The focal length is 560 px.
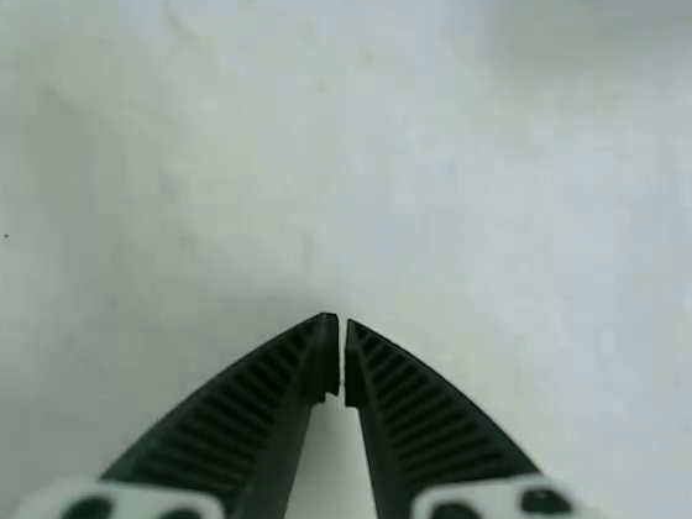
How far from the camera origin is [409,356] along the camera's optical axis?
112 millimetres

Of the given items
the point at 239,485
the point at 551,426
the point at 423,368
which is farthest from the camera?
the point at 551,426

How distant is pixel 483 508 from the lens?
0.07m

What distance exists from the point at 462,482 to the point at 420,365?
30 millimetres

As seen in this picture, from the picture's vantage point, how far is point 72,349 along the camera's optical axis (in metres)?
0.15

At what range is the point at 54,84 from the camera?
15.4cm

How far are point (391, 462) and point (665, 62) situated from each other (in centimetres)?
12.0

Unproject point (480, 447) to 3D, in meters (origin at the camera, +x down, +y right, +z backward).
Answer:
(0.030, 0.021, -0.089)

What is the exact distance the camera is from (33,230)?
0.494 feet

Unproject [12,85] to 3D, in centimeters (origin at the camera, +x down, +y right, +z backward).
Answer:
(-4.7, -9.0, -15.5)

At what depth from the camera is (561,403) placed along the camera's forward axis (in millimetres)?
132

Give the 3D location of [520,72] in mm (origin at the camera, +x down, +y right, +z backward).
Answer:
(-48, 45, -141)

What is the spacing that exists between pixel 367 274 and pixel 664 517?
0.09m

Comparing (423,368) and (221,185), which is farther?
(221,185)

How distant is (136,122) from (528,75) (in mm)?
103

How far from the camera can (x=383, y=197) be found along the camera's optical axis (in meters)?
0.14

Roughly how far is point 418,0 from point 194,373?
0.11 meters

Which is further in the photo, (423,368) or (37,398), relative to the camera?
(37,398)

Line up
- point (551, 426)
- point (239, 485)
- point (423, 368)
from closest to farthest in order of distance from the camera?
point (239, 485), point (423, 368), point (551, 426)

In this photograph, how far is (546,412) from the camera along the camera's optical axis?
132 mm

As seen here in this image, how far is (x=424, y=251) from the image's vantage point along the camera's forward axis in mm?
139

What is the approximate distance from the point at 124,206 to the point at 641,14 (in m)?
0.14

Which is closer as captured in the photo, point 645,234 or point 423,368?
point 423,368
